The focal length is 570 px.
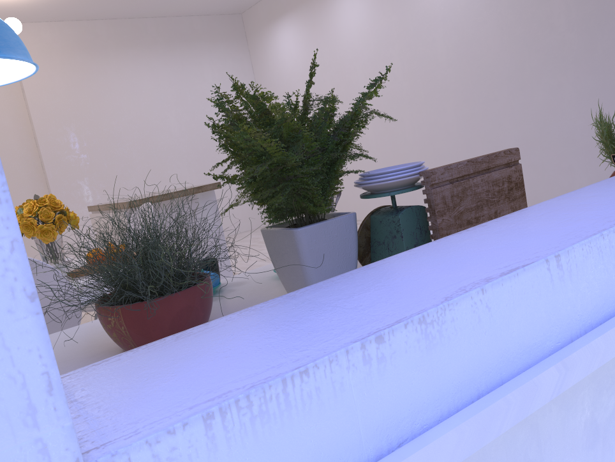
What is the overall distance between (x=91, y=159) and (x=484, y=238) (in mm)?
6755

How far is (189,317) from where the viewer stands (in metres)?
1.10

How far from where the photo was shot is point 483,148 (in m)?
5.03

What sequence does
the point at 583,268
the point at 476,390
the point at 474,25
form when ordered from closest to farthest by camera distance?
the point at 476,390, the point at 583,268, the point at 474,25

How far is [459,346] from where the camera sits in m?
0.45

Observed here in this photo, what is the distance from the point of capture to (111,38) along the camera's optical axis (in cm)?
686

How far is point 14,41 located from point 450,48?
403 cm

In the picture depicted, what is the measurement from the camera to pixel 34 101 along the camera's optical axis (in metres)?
6.40

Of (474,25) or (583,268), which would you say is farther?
(474,25)

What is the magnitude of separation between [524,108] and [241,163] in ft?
13.1

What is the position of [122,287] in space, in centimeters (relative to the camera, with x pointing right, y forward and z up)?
(-37, 114, -11)

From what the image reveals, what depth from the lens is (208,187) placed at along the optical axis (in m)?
3.89

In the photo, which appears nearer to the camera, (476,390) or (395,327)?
(395,327)

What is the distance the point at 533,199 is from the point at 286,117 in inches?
163

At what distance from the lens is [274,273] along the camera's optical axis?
1608 millimetres

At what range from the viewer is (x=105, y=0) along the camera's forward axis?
6.16 m

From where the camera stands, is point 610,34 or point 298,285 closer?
point 298,285

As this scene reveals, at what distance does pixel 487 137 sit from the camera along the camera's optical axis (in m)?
4.96

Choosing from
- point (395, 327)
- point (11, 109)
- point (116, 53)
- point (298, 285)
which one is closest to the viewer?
point (395, 327)

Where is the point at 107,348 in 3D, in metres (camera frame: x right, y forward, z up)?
(-0.42, 1.19, -0.25)

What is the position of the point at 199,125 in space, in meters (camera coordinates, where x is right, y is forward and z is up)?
(-1.43, 7.49, 1.39)

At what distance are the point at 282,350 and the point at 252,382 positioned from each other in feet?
0.17

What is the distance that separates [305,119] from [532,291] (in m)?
0.75
